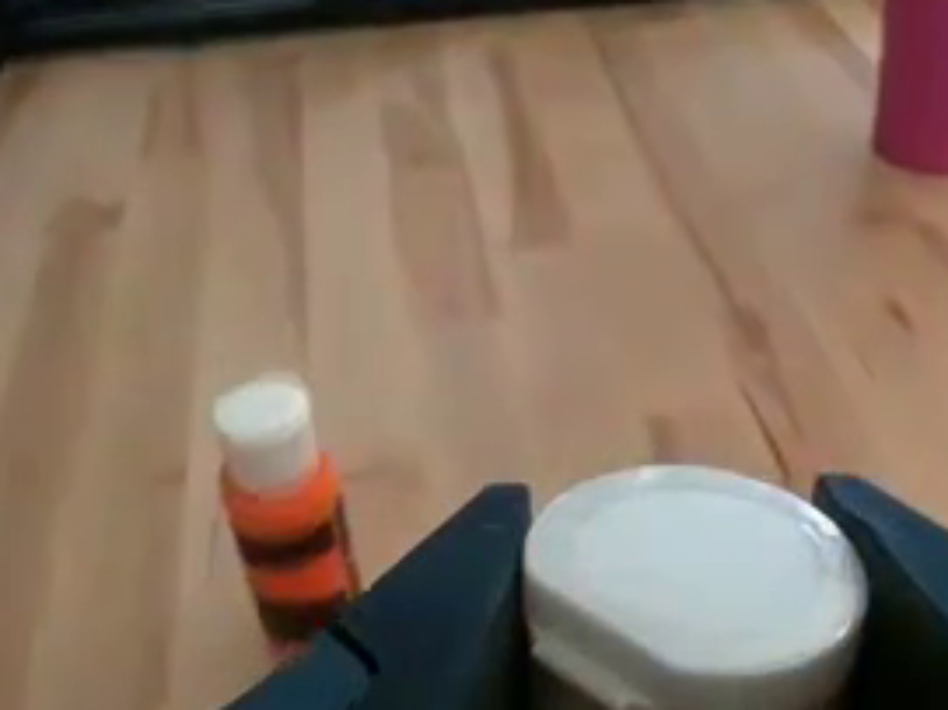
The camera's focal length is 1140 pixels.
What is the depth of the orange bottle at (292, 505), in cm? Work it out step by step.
Physical span ≈ 3.2 cm
Edges: (232, 527), (341, 489)
Span in the image = √((341 - 232)² + (527 - 489)²) = 115 px
Distance = focal length · physical span / span in the image = 1140 · 3.2 / 115 = 31.7 cm
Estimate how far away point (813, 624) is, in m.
0.08
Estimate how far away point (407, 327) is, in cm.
50.4
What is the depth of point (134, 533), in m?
0.41
